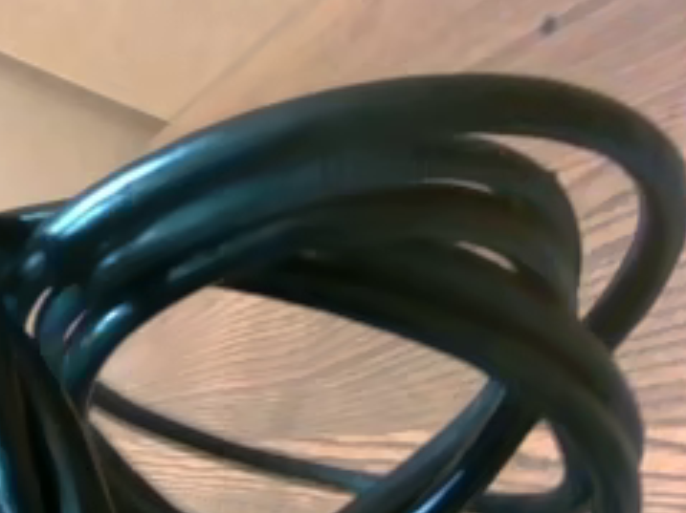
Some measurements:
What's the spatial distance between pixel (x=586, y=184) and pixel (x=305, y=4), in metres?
0.431
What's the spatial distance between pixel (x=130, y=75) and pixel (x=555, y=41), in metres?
0.599
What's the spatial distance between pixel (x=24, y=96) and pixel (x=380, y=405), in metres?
0.733
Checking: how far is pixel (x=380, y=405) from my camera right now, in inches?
20.5
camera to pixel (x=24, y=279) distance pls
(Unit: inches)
3.6
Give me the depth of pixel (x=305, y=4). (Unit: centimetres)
81.2
